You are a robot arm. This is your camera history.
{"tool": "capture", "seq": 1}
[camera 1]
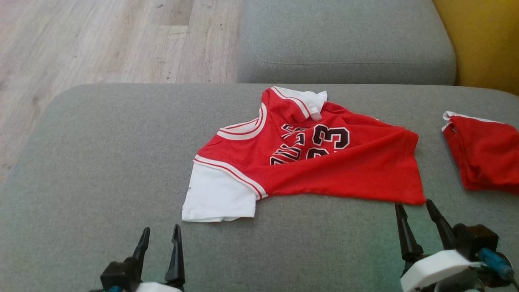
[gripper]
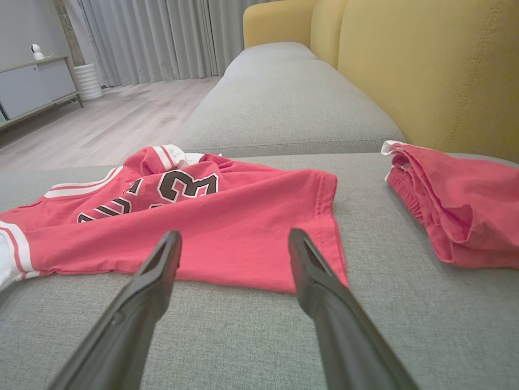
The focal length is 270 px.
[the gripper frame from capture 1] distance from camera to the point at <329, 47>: 158.5 centimeters
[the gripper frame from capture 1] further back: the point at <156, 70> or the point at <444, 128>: the point at <156, 70>
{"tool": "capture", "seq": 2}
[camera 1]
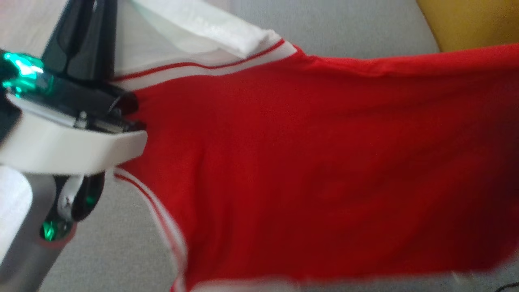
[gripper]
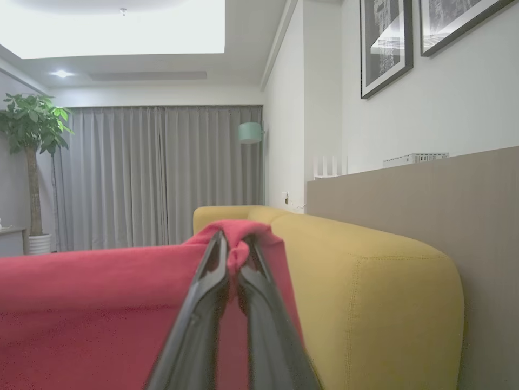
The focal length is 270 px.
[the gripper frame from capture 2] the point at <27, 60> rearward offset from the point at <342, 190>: 159.4 centimeters
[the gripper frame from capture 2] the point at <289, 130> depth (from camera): 235.3 centimeters
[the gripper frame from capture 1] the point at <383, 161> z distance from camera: 41.1 centimeters
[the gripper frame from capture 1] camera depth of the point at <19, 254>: 22.6 centimeters
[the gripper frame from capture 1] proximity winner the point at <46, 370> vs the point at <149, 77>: the point at <46, 370>
